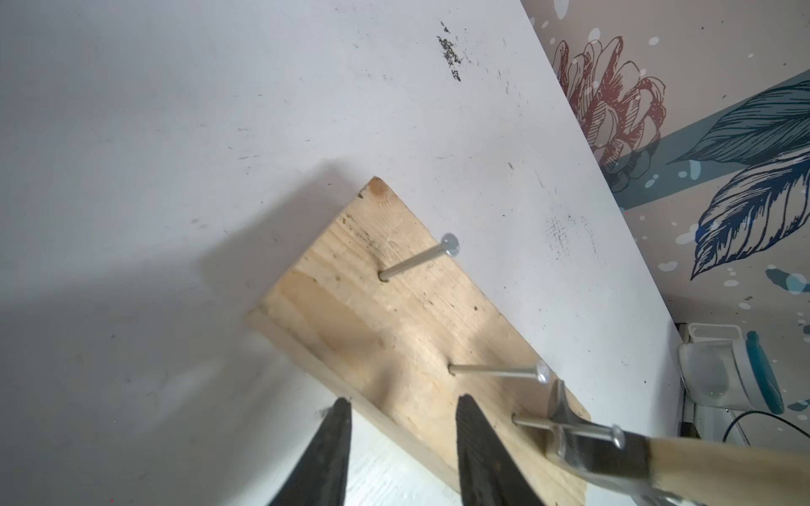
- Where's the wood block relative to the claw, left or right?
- left
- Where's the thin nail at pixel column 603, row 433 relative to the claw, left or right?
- right
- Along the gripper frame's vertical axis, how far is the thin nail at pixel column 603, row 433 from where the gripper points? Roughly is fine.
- down by 41 mm
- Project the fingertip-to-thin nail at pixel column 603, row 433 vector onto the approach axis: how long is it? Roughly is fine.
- about 17 mm
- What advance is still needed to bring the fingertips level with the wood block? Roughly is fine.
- about 26 mm
